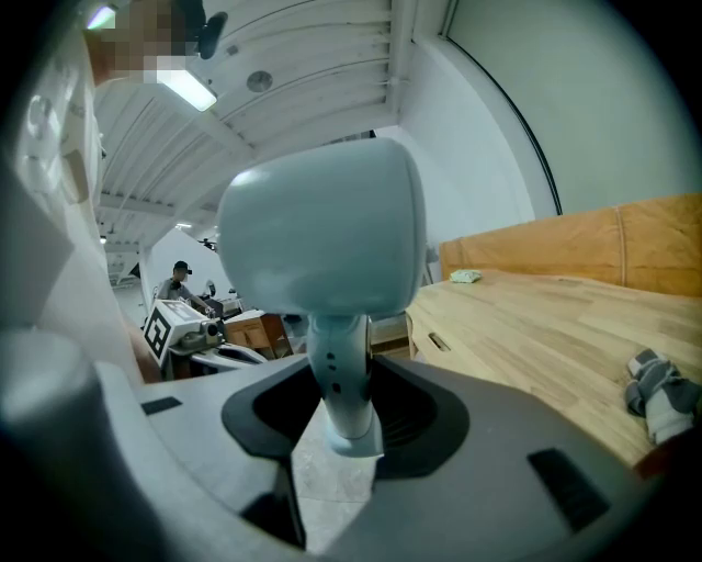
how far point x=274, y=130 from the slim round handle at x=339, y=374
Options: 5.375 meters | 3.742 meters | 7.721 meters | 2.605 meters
2.605 meters

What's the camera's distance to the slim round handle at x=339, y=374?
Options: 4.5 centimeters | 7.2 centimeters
7.2 centimeters

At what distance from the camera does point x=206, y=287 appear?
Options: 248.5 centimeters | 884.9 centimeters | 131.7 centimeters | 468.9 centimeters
468.9 centimeters

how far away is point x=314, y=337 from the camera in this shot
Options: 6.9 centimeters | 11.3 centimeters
6.9 centimeters

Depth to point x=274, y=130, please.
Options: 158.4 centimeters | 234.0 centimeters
158.4 centimeters

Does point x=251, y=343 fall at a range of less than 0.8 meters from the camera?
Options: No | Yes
No

